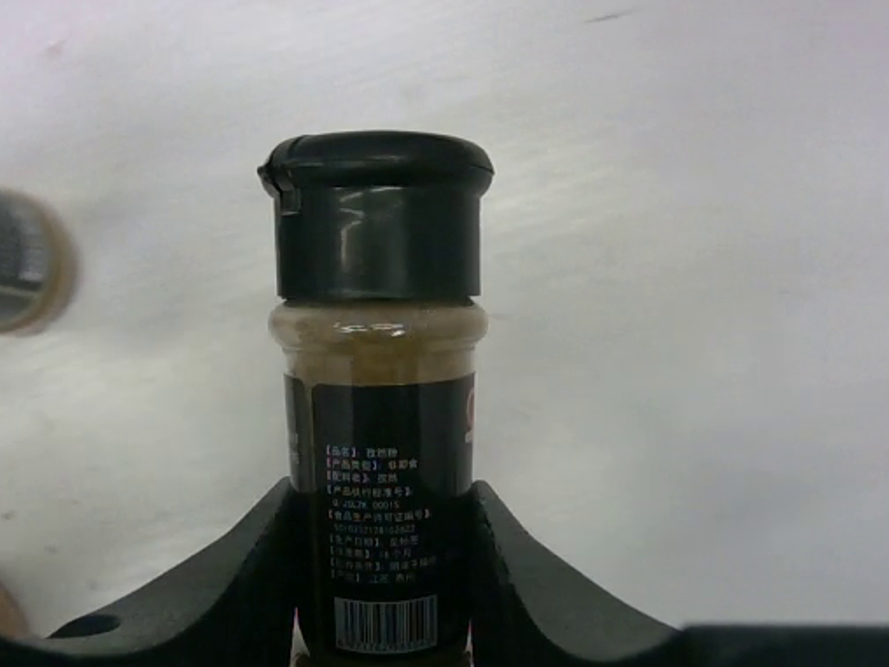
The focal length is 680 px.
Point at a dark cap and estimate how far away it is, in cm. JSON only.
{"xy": [378, 209], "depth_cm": 10.8}
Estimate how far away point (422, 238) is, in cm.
11.0
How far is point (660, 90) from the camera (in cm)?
20.7
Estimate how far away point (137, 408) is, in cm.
20.0
